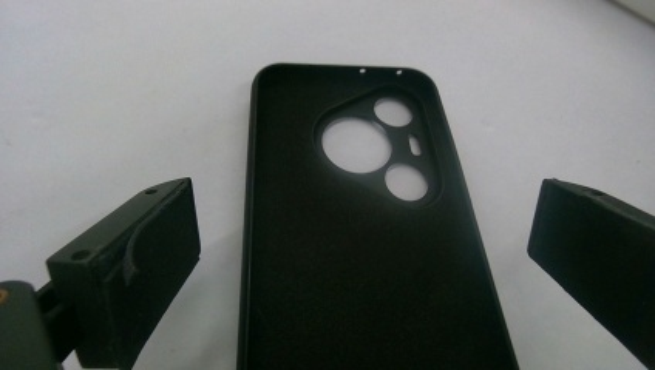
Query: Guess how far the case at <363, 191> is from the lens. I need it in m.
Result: 0.126 metres
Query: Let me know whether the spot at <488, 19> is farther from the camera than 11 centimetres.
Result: Yes
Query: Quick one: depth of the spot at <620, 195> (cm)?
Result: 14.4 centimetres
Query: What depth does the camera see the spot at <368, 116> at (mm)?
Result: 147 millimetres
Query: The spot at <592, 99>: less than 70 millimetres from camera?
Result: No
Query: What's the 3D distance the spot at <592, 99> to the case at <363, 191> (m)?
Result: 0.142 metres
